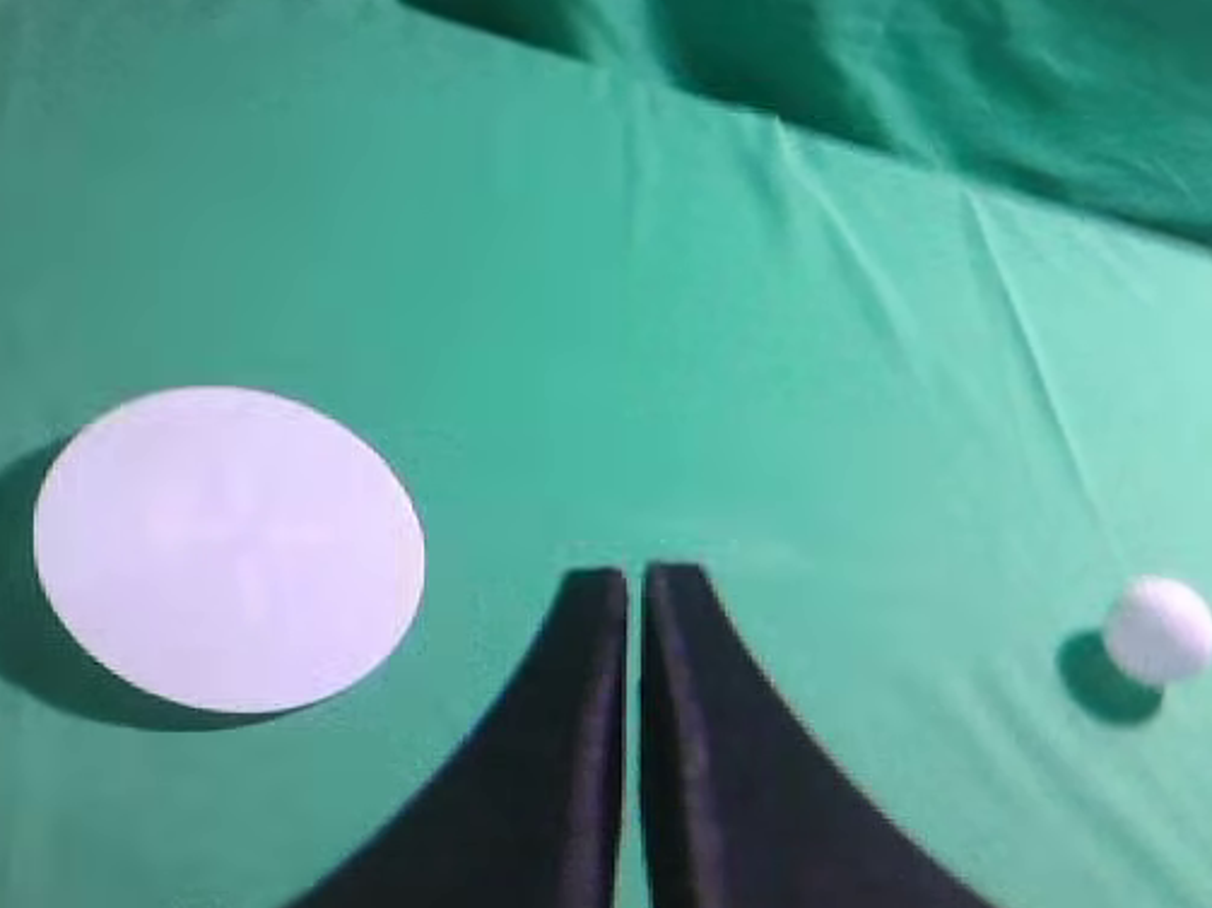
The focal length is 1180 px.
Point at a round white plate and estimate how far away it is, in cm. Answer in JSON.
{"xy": [230, 545], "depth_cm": 36.7}
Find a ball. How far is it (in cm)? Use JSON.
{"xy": [1160, 632], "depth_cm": 43.4}
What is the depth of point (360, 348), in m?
0.461
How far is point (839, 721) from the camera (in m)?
0.403
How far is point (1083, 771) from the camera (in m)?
0.421
